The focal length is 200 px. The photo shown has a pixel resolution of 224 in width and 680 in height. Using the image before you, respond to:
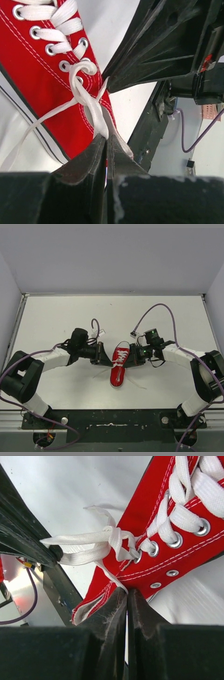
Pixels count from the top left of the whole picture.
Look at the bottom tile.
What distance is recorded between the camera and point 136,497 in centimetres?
15.7

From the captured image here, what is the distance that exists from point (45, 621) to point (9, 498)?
508 millimetres

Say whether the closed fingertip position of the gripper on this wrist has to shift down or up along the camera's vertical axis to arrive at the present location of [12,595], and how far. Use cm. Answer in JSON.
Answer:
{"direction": "down", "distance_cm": 10.6}

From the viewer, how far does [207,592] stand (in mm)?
159

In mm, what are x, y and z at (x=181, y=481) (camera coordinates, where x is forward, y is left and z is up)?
(104, -38, 46)

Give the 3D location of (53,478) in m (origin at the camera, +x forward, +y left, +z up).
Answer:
(0.323, 0.091, 0.140)

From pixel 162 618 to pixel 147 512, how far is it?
0.091m

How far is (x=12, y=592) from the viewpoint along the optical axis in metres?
0.951

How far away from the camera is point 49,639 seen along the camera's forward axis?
0.034m

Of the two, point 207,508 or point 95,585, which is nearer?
point 207,508

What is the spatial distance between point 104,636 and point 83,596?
0.289m

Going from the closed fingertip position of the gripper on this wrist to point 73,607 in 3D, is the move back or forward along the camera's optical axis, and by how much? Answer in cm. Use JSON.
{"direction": "forward", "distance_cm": 24.4}

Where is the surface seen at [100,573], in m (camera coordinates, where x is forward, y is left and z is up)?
(0.206, 0.011, -0.005)

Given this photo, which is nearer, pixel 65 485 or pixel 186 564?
pixel 186 564

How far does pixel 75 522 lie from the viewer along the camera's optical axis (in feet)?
0.994

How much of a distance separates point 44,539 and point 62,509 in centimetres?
19.3

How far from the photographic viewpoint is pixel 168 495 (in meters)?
0.123

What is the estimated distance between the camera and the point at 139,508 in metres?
0.157

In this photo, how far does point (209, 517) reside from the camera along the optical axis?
0.319ft

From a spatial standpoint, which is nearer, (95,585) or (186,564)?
(186,564)

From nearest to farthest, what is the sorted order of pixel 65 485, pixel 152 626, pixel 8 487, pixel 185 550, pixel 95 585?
1. pixel 152 626
2. pixel 185 550
3. pixel 8 487
4. pixel 95 585
5. pixel 65 485

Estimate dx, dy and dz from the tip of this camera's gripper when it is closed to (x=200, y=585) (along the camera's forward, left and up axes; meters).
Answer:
(0.013, -0.062, 0.003)

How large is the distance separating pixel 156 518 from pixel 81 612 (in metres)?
0.118

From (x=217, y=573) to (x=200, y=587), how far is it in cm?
2.1

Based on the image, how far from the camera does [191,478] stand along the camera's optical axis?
101 mm

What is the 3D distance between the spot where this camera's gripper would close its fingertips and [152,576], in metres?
0.026

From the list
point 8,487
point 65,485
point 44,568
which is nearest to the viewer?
point 8,487
